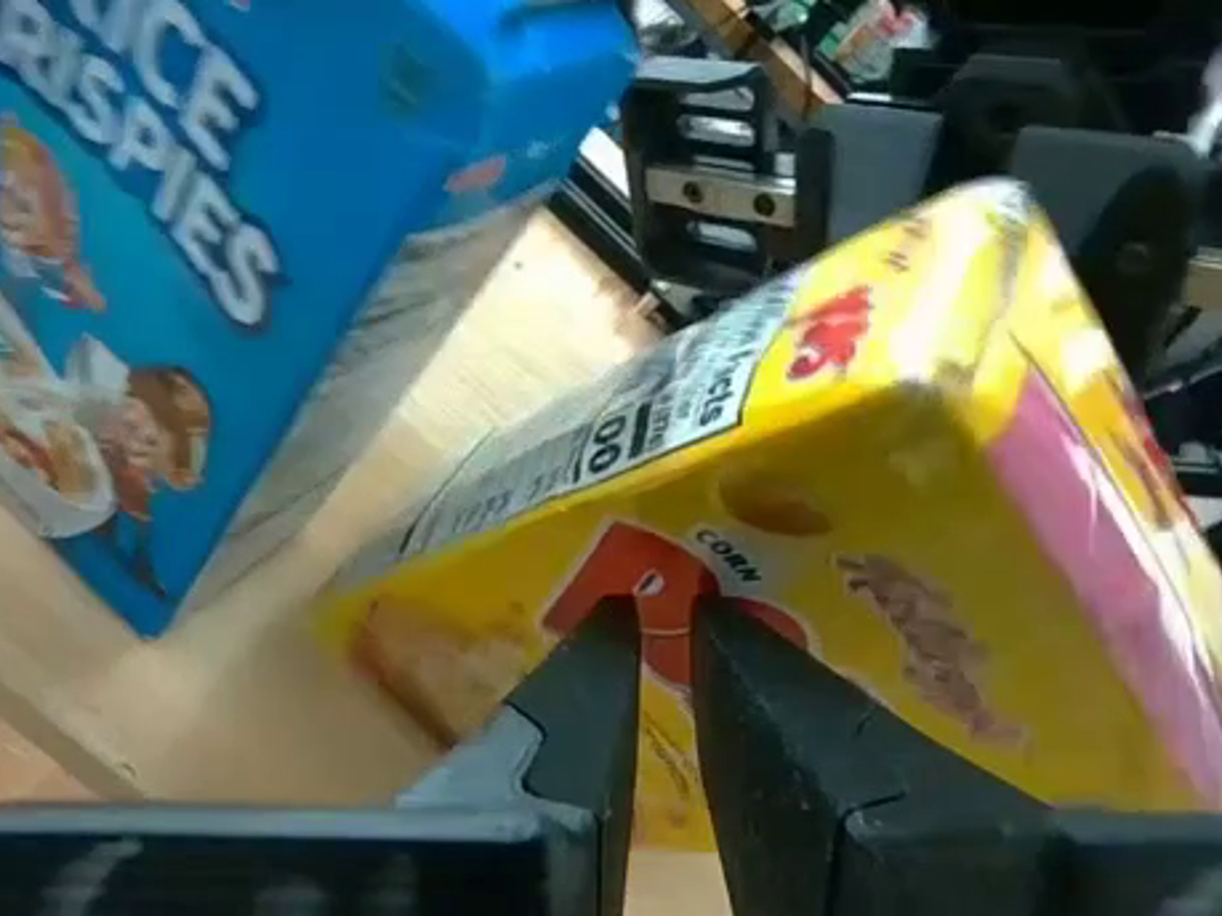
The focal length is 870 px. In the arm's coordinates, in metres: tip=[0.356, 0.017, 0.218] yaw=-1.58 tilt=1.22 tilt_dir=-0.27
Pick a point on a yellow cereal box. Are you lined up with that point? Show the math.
Yellow cereal box: at (866, 464)
Spot straight below the gripper: (676, 637)
Offset right in the picture: about -0.003 m
Offset up in the picture: about 0.000 m
Picture right, in the arm's axes = (cos(yaw), sin(yaw)) = (cos(-1.58), sin(-1.58)) = (-0.009, -1.000)
Picture up, in the arm's axes = (-sin(yaw), cos(yaw)) = (1.000, -0.009)
Move = offset right * picture right + offset up * picture up = -0.003 * (-0.009, -1.000) + 0.000 * (1.000, -0.009) = (0.000, 0.003) m
Goal = tip + move = (0.356, 0.017) + (0.000, 0.003) = (0.356, 0.020) m
Distance to move = sqrt(0.000^2 + 0.003^2) = 0.003 m
Lined up (within 0.02 m)? 0.003 < 0.02, so yes
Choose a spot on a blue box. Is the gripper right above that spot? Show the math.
Blue box: at (208, 190)
Spot straight below the gripper: (676, 637)
Offset right in the picture: about -0.071 m
Offset up in the picture: about 0.031 m
Picture right, in the arm's axes = (cos(yaw), sin(yaw)) = (cos(-1.58), sin(-1.58)) = (-0.009, -1.000)
Picture up, in the arm's axes = (-sin(yaw), cos(yaw)) = (1.000, -0.009)
Move = offset right * picture right + offset up * picture up = -0.071 * (-0.009, -1.000) + 0.031 * (1.000, -0.009) = (0.032, 0.071) m
Goal = tip + move = (0.356, 0.017) + (0.032, 0.071) = (0.388, 0.088) m
Distance to move = sqrt(0.032^2 + 0.071^2) = 0.078 m
Lined up (within 0.02 m)? 0.078 >= 0.02, so no
